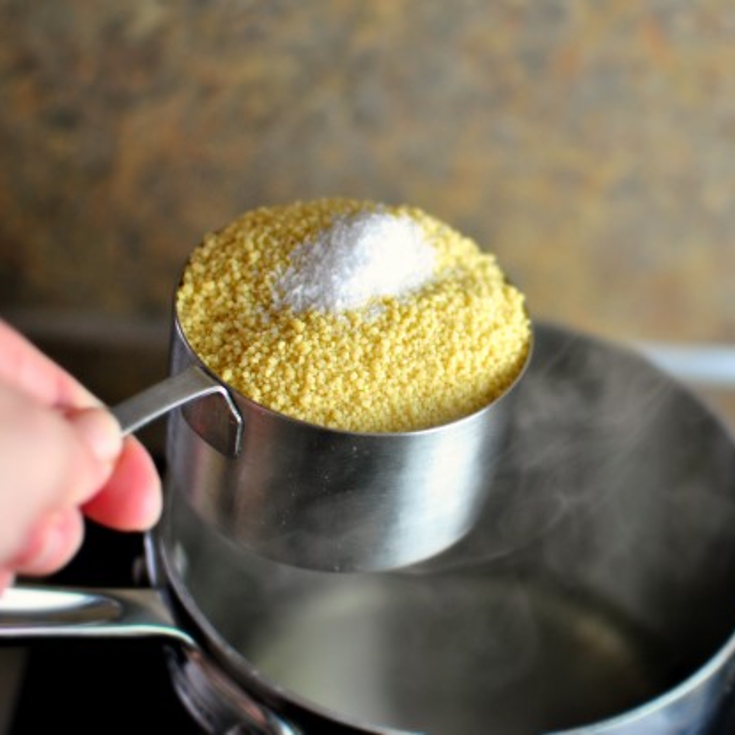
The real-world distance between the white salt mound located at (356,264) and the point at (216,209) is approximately 15.0 centimeters.
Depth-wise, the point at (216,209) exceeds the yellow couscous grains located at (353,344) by 14.9 centimeters.
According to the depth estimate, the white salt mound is 41.2 centimeters from the camera.
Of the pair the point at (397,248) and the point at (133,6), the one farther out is the point at (133,6).
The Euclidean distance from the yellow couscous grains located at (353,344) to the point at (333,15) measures 14.3 centimeters.
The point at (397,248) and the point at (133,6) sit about 13.6 centimeters from each other.
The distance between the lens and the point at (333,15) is 51.1 centimeters.
